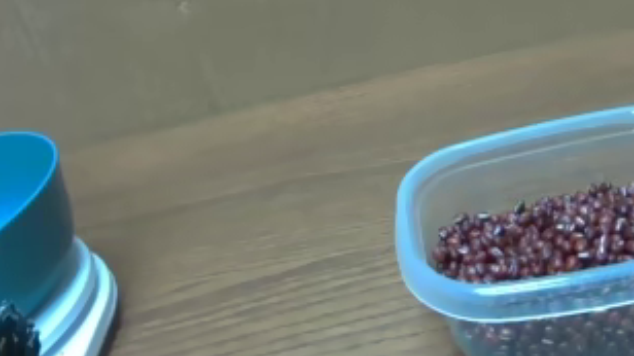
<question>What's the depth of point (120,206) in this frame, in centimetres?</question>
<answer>Measured from the camera, point (120,206) is 55.1cm away.</answer>
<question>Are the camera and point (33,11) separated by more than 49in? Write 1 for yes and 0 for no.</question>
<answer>0</answer>
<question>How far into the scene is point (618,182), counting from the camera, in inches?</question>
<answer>Point (618,182) is at a depth of 13.3in.</answer>
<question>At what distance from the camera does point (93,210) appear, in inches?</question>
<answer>Point (93,210) lies at roughly 21.9in from the camera.</answer>
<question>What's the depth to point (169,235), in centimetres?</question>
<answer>Relative to the camera, point (169,235) sits at a depth of 49.1cm.</answer>
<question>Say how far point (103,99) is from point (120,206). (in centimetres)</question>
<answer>Straight-line distance, point (103,99) to point (120,206): 15.4cm.</answer>
